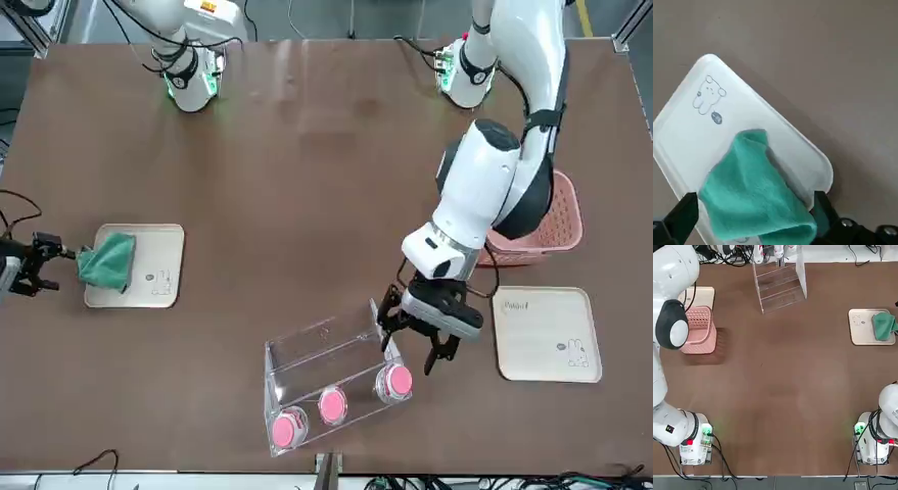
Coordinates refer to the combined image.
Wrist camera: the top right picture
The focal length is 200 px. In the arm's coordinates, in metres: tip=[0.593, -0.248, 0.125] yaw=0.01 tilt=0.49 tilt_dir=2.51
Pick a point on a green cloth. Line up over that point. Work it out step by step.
Green cloth: at (755, 196)
Spot straight below the gripper: (797, 178)
Error right in the picture: about -0.041 m
Error up in the picture: about -0.018 m
Picture right, in the arm's axes = (cos(yaw), sin(yaw)) = (cos(0.01), sin(0.01)) = (1.000, 0.010)
Picture up, in the arm's axes = (-sin(yaw), cos(yaw)) = (-0.010, 1.000)
Move = error right * picture right + error up * picture up = -0.041 * (1.000, 0.010) + (-0.018) * (-0.010, 1.000) = (-0.041, -0.018) m
Target = tip + move = (0.593, -0.248) + (-0.041, -0.018) = (0.552, -0.266) m
Length of the move = sqrt((-0.041)^2 + (-0.018)^2) = 0.045 m
Already lined up (within 0.02 m)? 0.045 >= 0.02, so no
